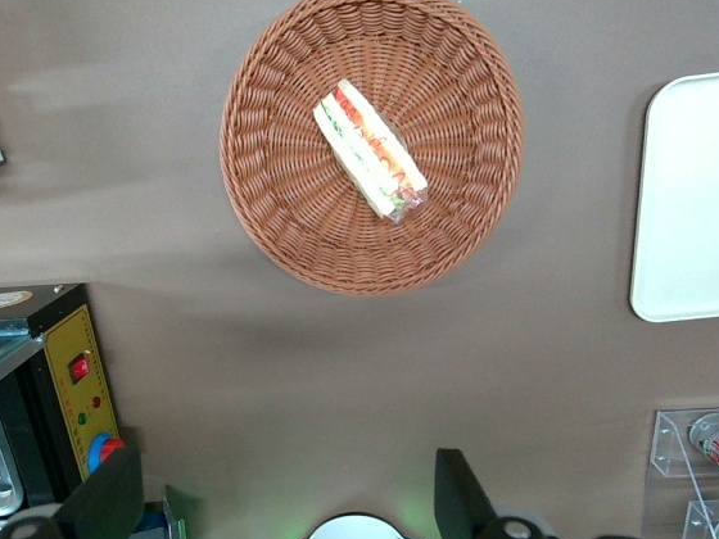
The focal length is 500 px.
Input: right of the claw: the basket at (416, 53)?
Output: yes
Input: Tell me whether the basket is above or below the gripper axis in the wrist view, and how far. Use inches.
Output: Target offset 9.2 in up.
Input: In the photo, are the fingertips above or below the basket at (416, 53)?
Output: The fingertips appear below the basket at (416, 53) in the photo.
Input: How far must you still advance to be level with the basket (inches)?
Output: Approximately 14.5 in.
